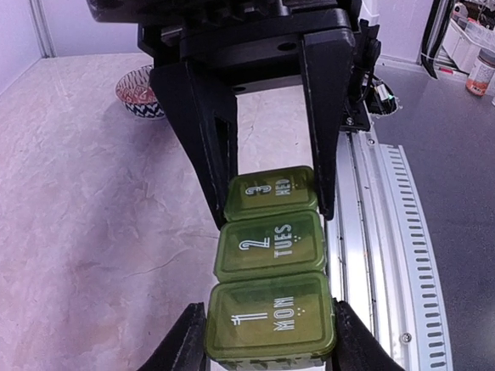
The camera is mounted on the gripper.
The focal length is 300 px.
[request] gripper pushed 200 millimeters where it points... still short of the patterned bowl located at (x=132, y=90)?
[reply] yes
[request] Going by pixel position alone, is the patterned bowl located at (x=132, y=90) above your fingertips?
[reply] Yes.
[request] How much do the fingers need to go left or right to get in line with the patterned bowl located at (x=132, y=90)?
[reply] Estimate: 8 inches left.
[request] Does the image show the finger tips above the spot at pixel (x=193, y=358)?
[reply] Yes.
